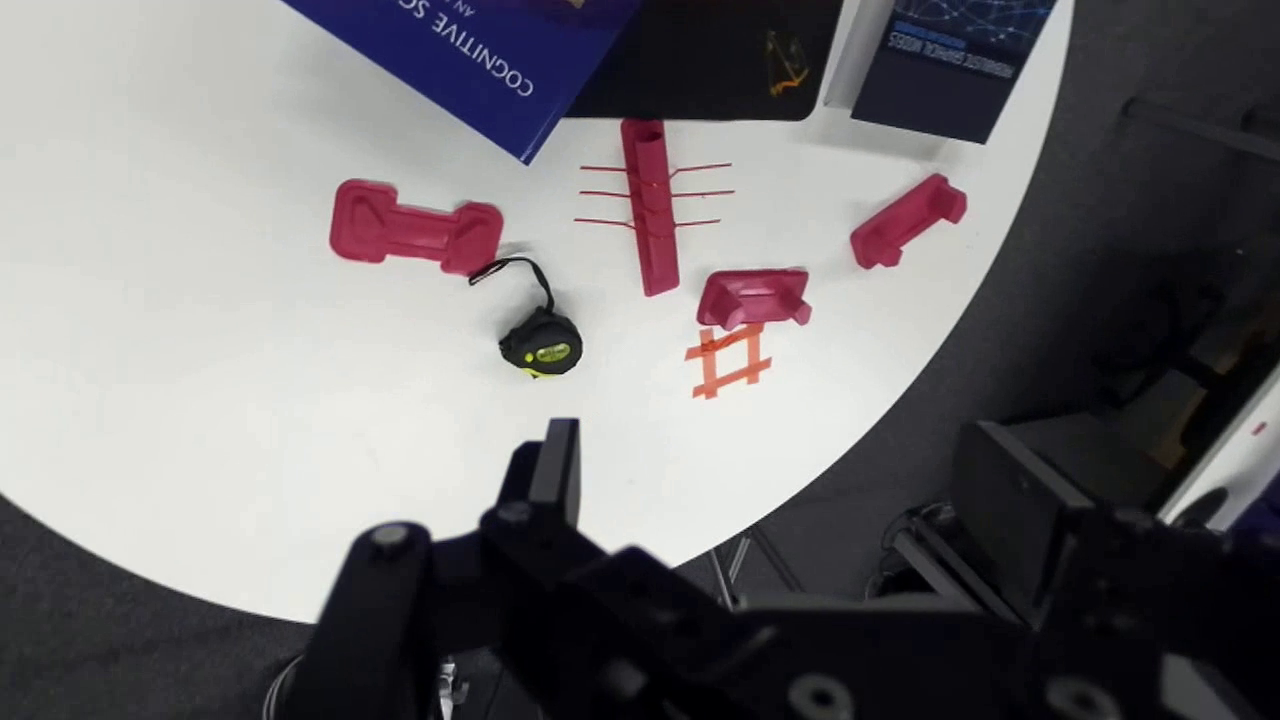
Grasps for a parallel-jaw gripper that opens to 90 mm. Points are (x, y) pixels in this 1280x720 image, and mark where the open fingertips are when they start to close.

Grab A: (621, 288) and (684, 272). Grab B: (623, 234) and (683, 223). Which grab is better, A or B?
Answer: B

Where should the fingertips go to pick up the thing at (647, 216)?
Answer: [[625, 222], [677, 203]]

